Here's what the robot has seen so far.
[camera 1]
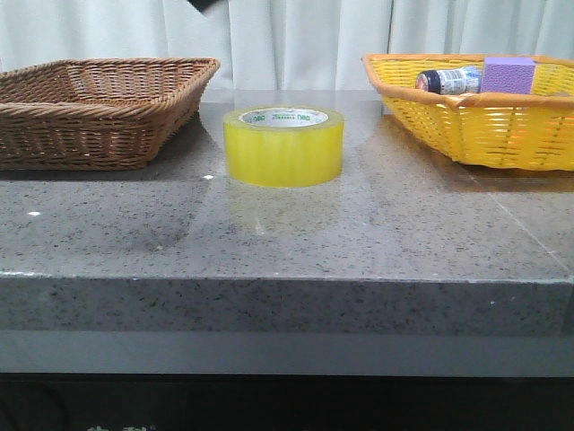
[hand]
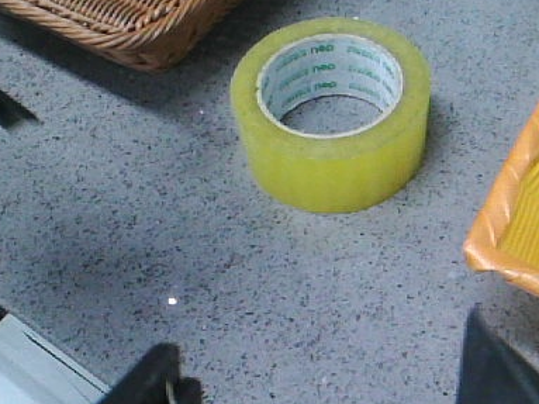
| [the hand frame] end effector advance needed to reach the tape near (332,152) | 24.4 cm |
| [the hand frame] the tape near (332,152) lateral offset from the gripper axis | Right by 0.7 cm |
